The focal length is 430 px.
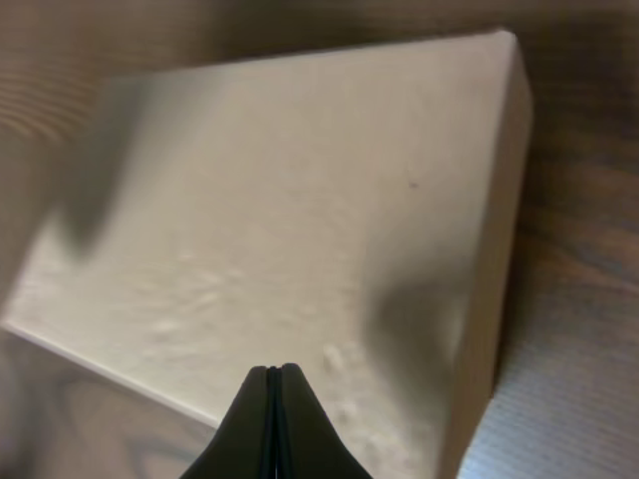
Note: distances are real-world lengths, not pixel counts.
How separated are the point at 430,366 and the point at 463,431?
47 millimetres

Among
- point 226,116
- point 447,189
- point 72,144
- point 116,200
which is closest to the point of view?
point 447,189

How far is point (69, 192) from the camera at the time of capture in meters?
0.212

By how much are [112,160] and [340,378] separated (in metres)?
0.149

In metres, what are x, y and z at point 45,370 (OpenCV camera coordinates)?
(-0.257, 0.124, 0.381)

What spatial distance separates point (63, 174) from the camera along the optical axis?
15.29 inches

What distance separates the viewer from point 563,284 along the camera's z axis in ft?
0.683

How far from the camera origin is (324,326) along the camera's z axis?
14.4 cm

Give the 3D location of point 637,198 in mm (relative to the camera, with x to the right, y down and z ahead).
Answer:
(136, -18, 199)

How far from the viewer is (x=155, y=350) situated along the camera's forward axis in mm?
175

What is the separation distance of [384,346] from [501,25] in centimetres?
18.4

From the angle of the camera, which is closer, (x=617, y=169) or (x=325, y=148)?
(x=325, y=148)

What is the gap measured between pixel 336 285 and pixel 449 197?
4.4 cm

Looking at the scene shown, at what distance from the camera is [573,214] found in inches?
8.20

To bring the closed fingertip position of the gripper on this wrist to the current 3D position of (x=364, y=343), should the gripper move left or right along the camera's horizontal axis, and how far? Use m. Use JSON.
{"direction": "right", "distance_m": 0.023}

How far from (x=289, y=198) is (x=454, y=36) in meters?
0.150

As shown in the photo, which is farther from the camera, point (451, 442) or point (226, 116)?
point (226, 116)

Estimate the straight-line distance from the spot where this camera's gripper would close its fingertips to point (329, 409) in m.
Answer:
0.051

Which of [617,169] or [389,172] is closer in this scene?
[389,172]

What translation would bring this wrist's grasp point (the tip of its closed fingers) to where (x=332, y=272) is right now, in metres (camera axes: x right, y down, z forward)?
(0.014, -0.024, 0.050)

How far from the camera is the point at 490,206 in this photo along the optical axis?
132 millimetres

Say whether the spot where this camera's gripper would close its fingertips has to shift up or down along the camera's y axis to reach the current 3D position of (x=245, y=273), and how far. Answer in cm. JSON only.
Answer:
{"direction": "up", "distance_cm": 2.2}

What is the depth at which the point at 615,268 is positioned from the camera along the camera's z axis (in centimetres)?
20.0

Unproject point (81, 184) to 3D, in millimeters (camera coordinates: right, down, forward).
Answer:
(-121, -28, 209)

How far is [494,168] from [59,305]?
0.669ft

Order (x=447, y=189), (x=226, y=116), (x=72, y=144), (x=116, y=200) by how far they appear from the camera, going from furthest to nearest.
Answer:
(x=72, y=144), (x=116, y=200), (x=226, y=116), (x=447, y=189)

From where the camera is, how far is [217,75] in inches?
6.98
